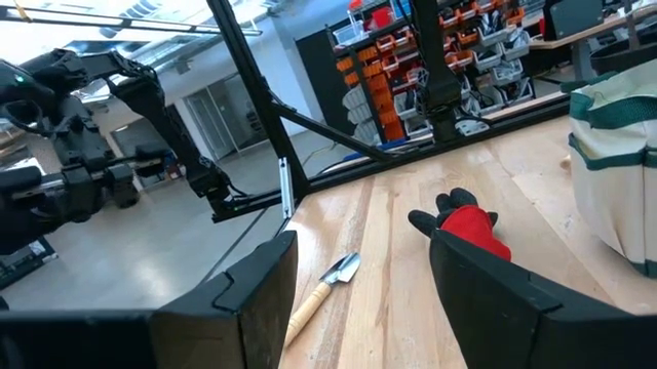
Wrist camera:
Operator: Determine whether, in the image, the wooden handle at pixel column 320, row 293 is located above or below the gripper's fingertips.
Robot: In the image, the wooden handle at pixel column 320, row 293 is below the gripper's fingertips.
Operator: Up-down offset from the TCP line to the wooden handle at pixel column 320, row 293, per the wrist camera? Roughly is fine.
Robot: Moving 21 cm down aligns it.
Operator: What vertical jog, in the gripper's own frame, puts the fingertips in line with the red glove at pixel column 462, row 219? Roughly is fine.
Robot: The gripper should go 9 cm down.
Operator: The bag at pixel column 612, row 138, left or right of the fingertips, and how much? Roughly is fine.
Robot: It comes to 21 cm right.
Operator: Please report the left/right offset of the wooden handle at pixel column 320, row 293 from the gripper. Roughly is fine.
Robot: That's 2 cm left.
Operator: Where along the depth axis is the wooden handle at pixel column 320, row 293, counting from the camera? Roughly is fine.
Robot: 41 cm.
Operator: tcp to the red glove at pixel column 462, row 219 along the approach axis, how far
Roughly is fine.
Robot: 21 cm.
